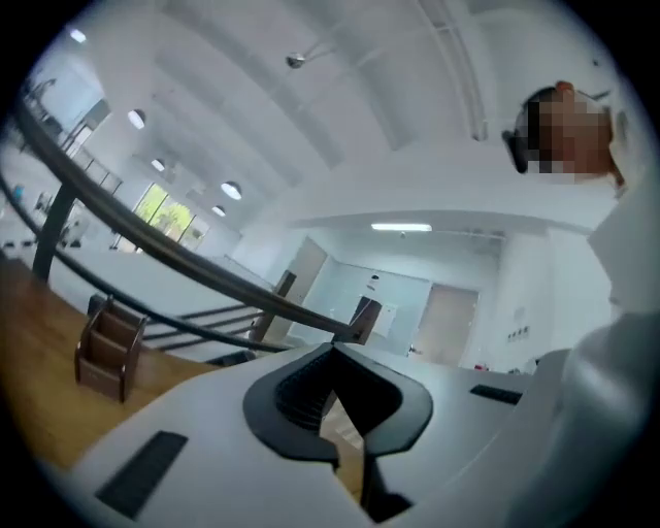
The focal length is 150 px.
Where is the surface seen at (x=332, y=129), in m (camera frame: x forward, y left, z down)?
(2.309, -0.060, -2.499)

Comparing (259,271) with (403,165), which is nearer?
(403,165)

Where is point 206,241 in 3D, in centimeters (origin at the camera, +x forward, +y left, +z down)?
(548.4, 510.8, -100.5)

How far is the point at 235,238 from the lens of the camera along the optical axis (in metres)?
6.318

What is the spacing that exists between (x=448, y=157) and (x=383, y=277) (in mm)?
2563

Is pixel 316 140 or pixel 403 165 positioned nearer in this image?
pixel 403 165

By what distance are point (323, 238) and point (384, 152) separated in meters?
2.351

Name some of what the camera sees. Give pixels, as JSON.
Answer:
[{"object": "rack", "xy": [109, 352]}]

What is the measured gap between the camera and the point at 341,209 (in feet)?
6.546

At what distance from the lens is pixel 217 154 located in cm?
359.6

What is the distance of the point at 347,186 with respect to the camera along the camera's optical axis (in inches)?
89.70

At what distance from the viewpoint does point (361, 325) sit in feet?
3.763

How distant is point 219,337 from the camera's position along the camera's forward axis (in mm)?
477

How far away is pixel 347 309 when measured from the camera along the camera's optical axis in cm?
352.7

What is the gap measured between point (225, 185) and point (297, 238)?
2.083 meters

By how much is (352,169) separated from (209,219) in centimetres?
617.2

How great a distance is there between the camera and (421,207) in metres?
1.237
